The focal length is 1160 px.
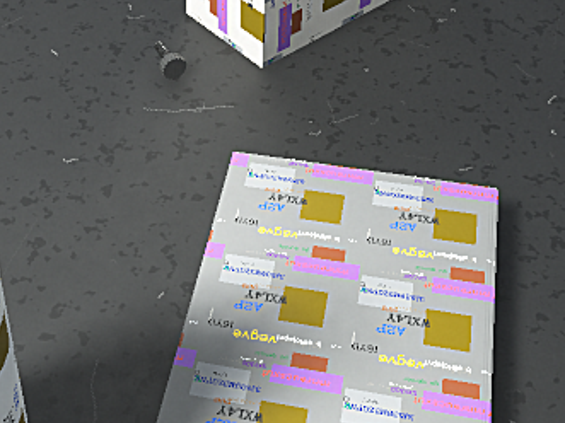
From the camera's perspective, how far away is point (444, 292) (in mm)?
520

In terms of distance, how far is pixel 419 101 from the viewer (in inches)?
25.06

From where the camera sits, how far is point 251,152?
0.603 m

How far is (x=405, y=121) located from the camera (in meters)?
0.624

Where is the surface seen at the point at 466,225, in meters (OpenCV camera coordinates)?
(0.084, 0.006, 0.548)

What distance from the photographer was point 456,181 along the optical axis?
594 mm

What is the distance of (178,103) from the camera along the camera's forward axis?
0.629 metres

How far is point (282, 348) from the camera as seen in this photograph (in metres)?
0.494

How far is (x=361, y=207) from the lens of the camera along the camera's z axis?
1.816 feet

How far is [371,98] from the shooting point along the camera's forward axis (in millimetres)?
637
